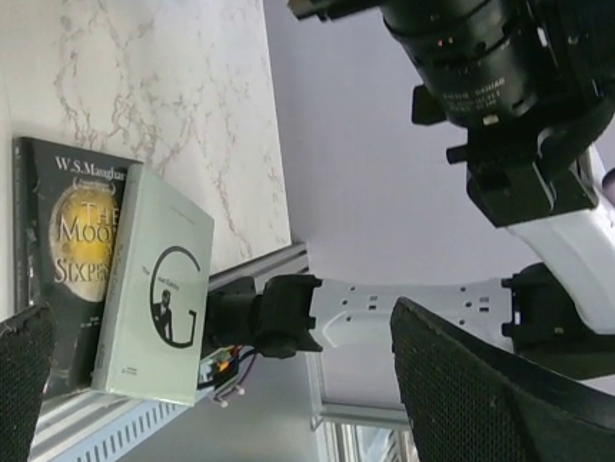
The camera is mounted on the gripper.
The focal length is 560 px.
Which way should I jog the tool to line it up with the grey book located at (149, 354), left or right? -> left
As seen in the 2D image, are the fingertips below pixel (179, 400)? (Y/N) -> N
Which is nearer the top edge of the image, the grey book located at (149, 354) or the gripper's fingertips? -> the gripper's fingertips
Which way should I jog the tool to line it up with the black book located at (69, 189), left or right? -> left
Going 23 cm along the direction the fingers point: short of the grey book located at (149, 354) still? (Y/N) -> N
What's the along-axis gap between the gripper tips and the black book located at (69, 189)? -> 26.3 cm
